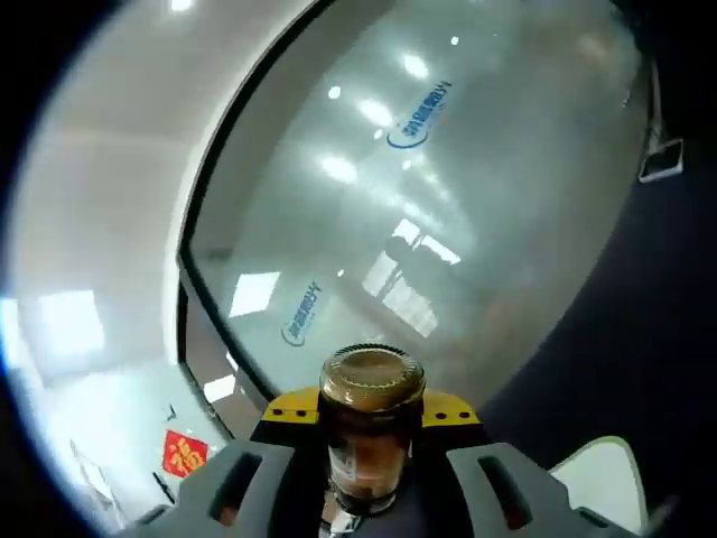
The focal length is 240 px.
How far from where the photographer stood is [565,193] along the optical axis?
372 millimetres

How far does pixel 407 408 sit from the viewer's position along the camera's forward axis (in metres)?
0.077

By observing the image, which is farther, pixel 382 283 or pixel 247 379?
pixel 247 379

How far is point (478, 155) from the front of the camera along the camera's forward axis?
1.482 feet

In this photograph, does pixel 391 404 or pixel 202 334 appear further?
pixel 202 334

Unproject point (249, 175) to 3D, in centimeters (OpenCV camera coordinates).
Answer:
(-48.4, -39.6, 78.9)

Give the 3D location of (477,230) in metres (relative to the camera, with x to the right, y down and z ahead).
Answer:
(0.232, -0.098, 0.473)

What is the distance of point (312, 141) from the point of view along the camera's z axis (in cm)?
64.7

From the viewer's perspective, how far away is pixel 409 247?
0.543 m

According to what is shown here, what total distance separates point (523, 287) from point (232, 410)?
1.599 m

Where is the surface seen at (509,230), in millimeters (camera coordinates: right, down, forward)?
(297, -97, 442)

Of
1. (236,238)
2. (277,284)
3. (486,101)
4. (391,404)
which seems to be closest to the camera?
(391,404)

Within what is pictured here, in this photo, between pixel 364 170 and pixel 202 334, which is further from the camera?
pixel 202 334

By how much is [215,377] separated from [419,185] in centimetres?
150.4

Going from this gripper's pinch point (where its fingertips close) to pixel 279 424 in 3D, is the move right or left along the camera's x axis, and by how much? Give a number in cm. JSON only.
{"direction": "left", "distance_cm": 4.4}

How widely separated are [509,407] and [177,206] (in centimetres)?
162.0

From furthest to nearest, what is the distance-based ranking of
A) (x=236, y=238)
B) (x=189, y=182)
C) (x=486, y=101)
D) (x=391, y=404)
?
(x=189, y=182) > (x=236, y=238) > (x=486, y=101) > (x=391, y=404)

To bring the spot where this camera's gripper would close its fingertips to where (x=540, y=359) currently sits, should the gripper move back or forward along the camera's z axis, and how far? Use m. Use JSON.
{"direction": "forward", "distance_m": 0.237}

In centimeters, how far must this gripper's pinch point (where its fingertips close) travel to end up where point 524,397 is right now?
38.8

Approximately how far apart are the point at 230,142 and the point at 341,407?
125.0 cm

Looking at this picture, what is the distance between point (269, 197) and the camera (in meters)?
0.735

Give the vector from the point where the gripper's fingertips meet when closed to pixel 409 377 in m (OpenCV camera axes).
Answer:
(0.003, -0.017, -0.044)

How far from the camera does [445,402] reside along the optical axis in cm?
8.6

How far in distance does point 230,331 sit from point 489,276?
1019 mm

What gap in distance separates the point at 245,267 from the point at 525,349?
3.062 feet

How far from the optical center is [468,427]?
6.7cm

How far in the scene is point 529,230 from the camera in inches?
16.63
